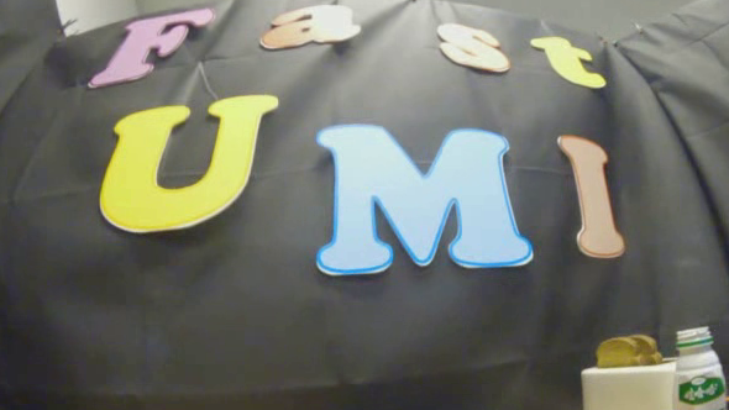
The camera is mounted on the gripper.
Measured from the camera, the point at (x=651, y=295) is 26 inches away.
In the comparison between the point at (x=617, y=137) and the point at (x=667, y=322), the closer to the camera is the point at (x=667, y=322).
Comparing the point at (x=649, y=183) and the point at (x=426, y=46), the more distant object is the point at (x=426, y=46).
